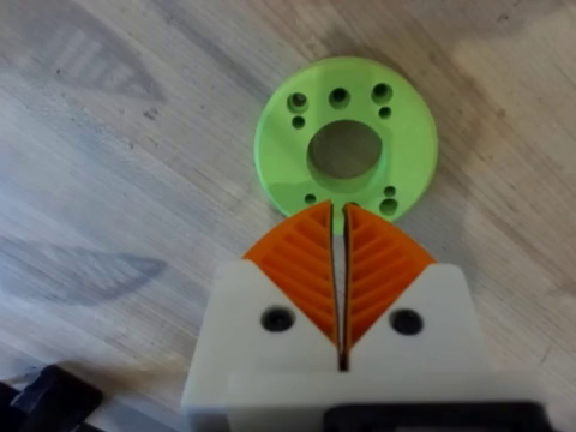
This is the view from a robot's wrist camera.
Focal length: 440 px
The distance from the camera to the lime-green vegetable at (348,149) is 22.8 cm.
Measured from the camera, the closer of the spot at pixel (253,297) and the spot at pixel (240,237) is the spot at pixel (253,297).
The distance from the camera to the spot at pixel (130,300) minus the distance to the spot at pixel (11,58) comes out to 6.8 cm.
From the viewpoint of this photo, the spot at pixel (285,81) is 20.0 cm away.
